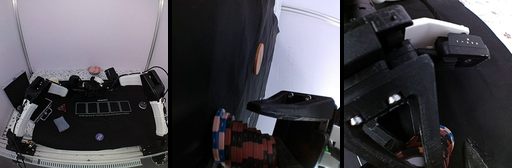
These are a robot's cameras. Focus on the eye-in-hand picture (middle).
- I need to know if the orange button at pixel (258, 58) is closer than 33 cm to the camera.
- yep
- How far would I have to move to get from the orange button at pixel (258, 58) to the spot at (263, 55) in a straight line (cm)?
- About 6.3 cm apart.
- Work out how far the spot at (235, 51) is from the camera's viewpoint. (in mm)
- Roughly 79 mm.
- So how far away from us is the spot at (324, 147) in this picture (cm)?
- The spot at (324, 147) sits about 9.6 cm away.
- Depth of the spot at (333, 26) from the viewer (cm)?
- Close to 49.9 cm.
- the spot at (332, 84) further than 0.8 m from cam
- nope
